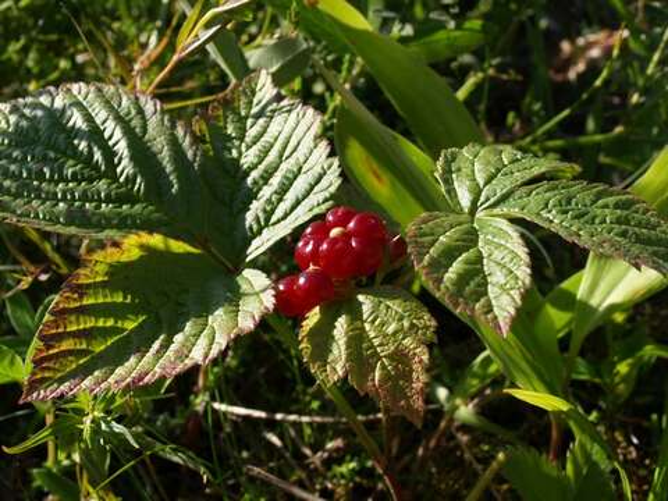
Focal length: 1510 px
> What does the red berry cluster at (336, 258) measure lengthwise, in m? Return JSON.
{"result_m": 0.019}
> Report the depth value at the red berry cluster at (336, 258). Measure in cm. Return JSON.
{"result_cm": 21.8}
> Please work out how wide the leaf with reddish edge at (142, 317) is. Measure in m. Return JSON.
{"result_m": 0.020}
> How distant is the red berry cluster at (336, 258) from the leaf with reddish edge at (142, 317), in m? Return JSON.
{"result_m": 0.030}
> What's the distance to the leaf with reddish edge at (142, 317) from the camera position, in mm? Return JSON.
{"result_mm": 222}
